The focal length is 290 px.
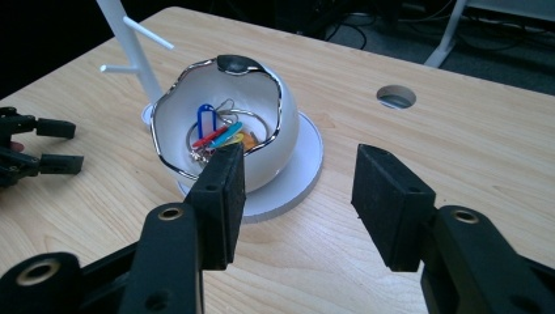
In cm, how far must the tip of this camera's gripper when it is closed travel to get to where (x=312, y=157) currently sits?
19.4

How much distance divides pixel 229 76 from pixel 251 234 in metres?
0.16

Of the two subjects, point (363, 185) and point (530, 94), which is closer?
point (363, 185)

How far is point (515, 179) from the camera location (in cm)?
27.9

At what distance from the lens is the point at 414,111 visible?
353mm

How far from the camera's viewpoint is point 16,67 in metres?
0.82

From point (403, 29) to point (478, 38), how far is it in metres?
0.40

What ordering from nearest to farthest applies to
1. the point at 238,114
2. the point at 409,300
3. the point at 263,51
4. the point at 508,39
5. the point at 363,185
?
the point at 363,185 → the point at 409,300 → the point at 238,114 → the point at 263,51 → the point at 508,39

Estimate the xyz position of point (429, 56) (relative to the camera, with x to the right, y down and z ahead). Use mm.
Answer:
(812, -530, 1500)

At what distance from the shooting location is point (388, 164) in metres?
0.09

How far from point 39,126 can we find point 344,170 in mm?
379

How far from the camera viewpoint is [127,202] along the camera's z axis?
311 millimetres

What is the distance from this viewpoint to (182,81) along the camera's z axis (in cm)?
28.4

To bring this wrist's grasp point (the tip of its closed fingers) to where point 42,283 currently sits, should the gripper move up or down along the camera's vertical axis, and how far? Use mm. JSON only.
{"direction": "down", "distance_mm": 16}

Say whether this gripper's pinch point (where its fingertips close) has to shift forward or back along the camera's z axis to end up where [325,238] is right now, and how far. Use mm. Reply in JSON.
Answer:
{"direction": "forward", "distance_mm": 149}

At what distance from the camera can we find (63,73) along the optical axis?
0.50 m

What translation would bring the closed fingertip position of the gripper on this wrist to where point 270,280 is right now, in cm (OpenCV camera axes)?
(-1.5, 10.0, 13.1)

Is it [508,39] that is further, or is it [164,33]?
[508,39]

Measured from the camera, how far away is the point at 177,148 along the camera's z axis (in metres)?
0.28

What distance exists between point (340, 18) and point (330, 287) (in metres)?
1.89

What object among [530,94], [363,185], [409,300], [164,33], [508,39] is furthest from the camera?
[508,39]

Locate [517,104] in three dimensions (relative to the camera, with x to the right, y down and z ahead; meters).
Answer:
(0.293, -0.064, 0.344)

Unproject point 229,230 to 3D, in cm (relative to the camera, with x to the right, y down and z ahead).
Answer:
(-1.3, 2.0, 7.9)

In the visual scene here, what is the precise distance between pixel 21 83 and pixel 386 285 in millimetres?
1095

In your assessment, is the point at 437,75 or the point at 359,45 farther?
the point at 359,45

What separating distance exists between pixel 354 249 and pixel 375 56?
30.9 centimetres

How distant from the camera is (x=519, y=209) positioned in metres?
0.26
